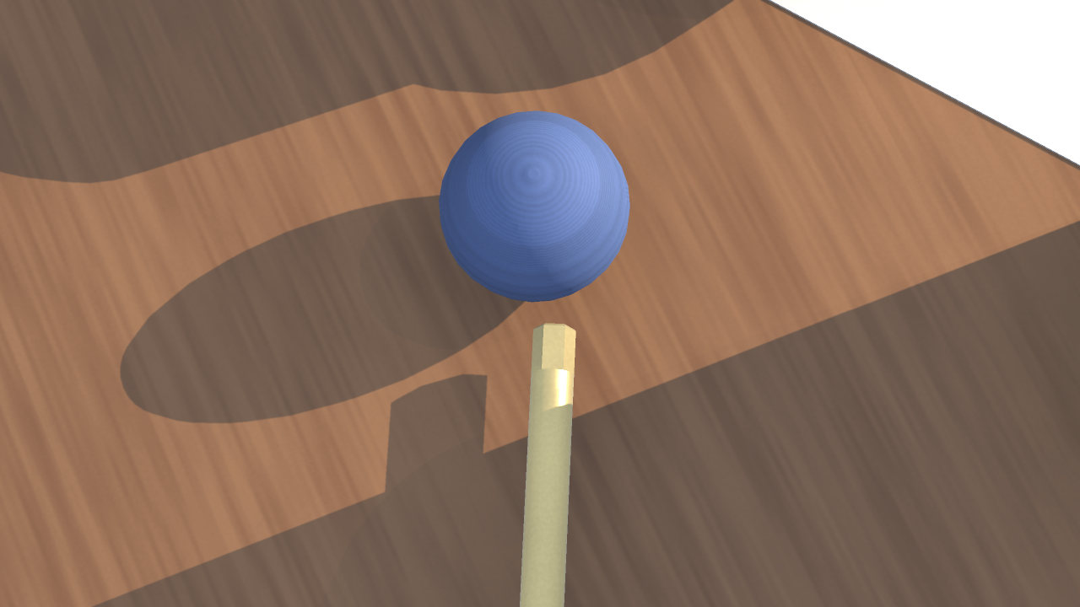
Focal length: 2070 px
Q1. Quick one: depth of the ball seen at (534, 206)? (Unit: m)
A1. About 0.413 m

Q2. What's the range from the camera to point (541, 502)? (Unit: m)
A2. About 0.419 m

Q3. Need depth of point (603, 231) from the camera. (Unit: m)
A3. About 0.420 m

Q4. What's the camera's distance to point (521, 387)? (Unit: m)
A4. About 0.443 m

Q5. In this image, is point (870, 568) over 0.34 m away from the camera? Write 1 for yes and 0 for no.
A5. 1

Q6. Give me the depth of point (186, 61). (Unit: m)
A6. About 0.465 m

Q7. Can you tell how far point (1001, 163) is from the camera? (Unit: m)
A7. About 0.456 m

